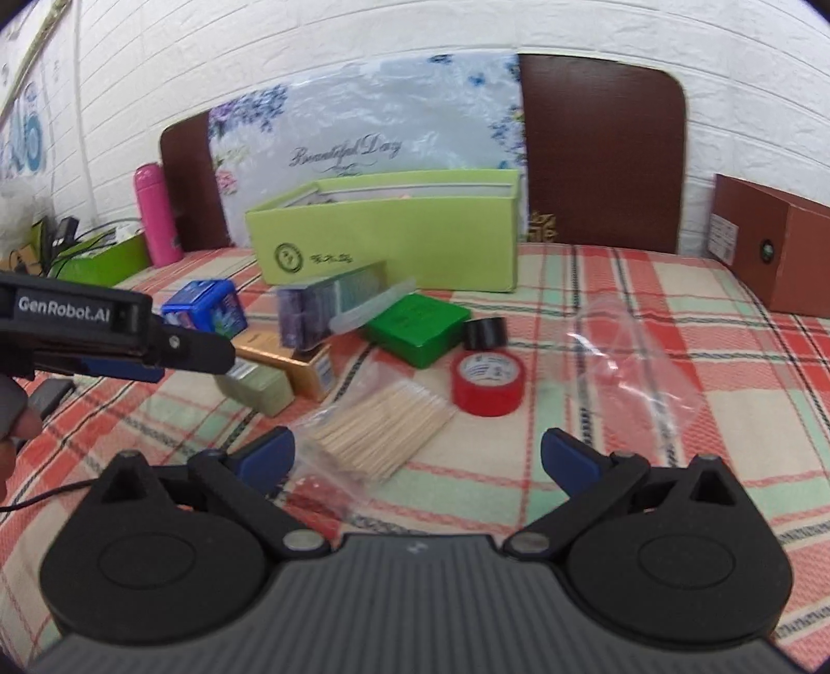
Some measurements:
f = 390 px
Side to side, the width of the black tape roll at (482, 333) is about 29 mm.
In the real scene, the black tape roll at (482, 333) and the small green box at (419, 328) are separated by 48 mm, point to point.
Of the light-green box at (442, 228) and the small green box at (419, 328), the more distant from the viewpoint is the light-green box.
